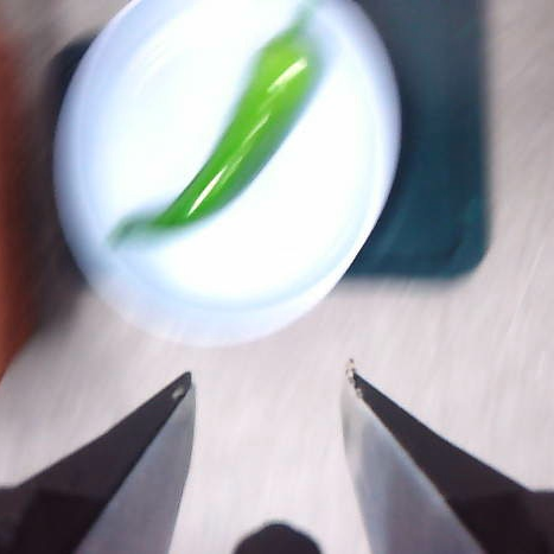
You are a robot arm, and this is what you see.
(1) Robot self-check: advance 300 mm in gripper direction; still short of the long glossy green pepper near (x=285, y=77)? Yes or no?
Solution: no
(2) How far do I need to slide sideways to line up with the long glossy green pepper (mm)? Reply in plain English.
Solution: From here, 7 mm to the right.
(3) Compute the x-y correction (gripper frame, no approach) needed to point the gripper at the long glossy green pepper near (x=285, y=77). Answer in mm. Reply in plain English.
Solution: Move 7 mm to the right and 71 mm up.
